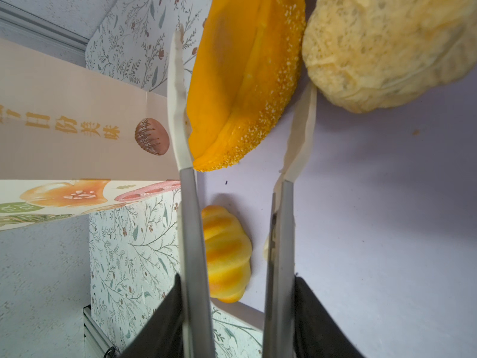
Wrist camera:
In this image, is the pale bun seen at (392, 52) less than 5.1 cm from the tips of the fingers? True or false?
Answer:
false
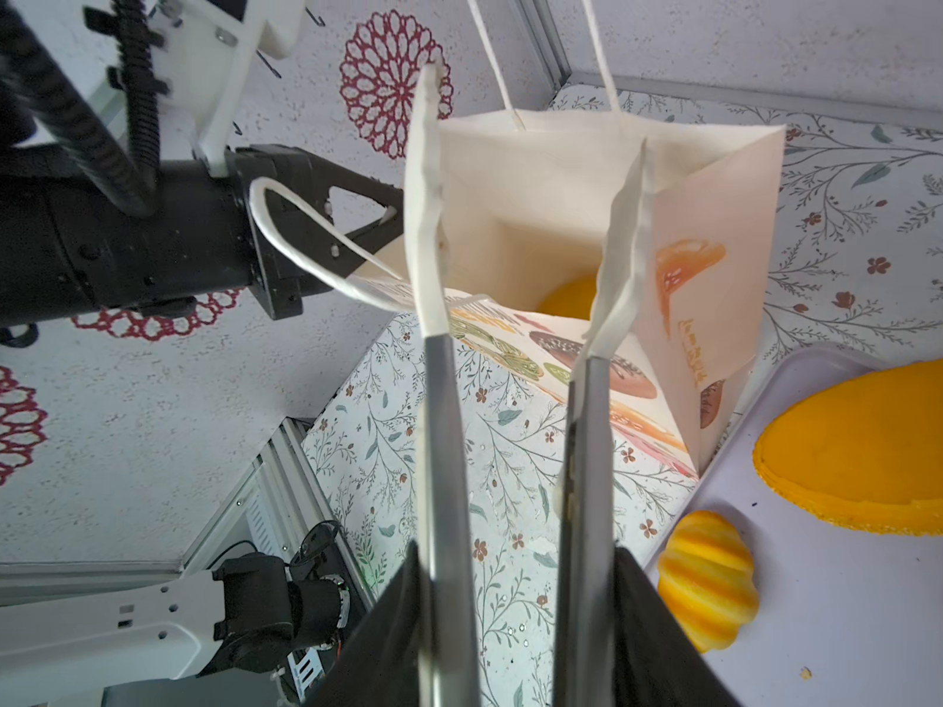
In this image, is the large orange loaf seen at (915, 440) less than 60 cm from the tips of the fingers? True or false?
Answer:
true
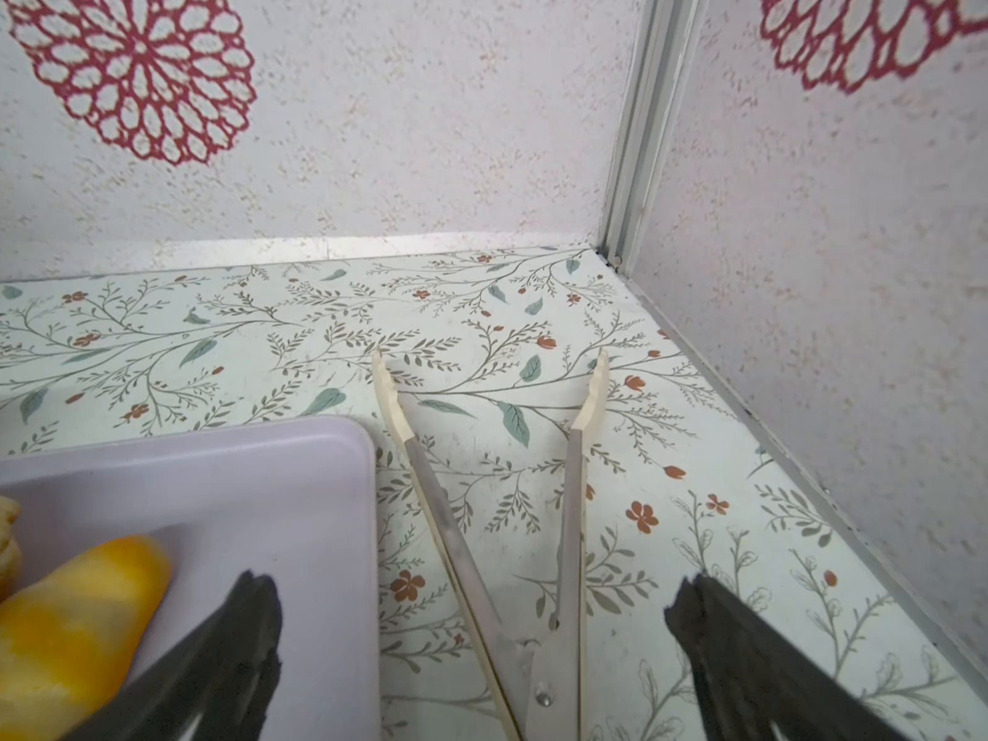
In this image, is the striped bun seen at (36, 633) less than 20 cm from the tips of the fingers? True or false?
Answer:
true
